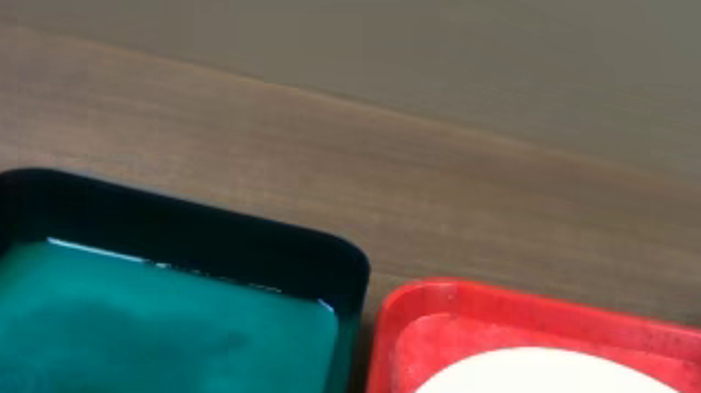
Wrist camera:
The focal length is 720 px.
[INFO] depth at the spot at pixel 653,55: 57.1 cm.
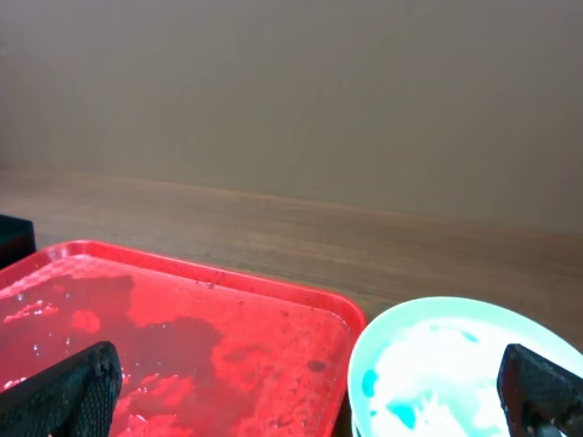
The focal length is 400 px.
[INFO] depth at the red tray at 230,282: 43.5 cm.
